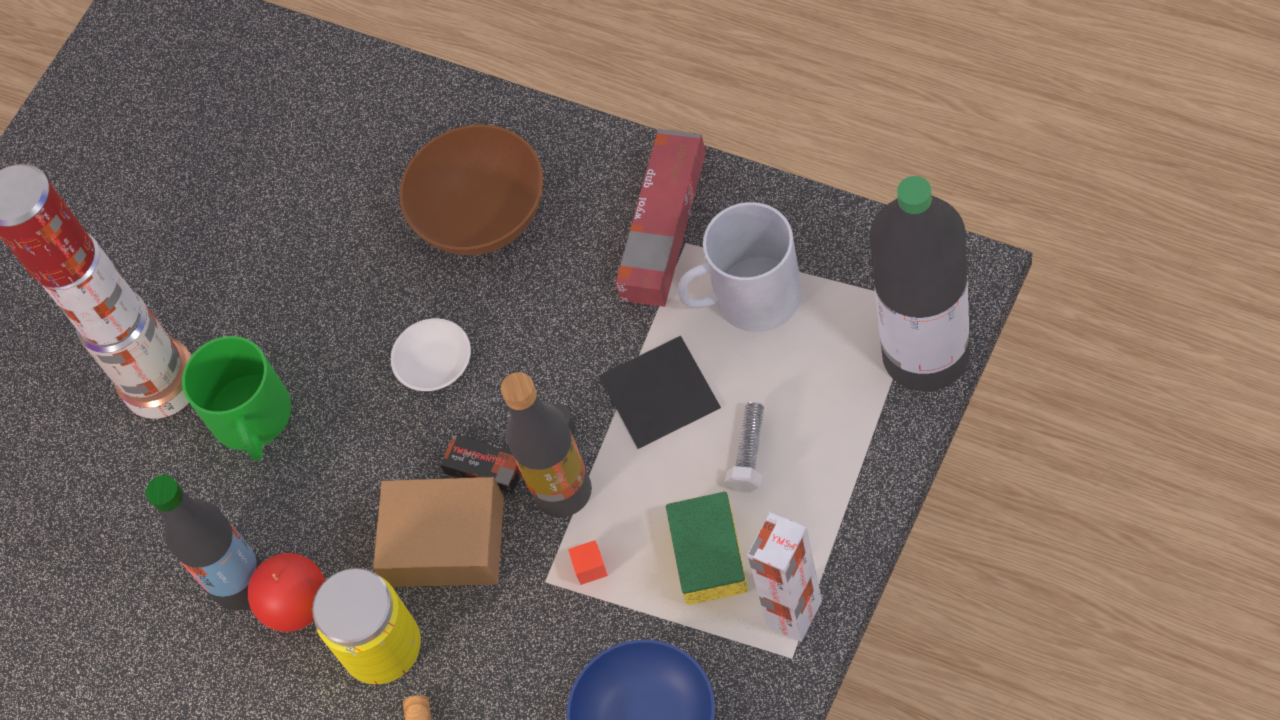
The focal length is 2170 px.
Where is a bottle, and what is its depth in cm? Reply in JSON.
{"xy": [544, 450], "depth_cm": 203.6}
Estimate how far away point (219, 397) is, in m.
2.28
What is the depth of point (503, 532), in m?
2.17
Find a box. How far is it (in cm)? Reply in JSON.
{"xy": [439, 532], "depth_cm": 212.0}
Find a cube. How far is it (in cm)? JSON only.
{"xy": [587, 562], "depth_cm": 210.5}
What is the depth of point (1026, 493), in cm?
288.9
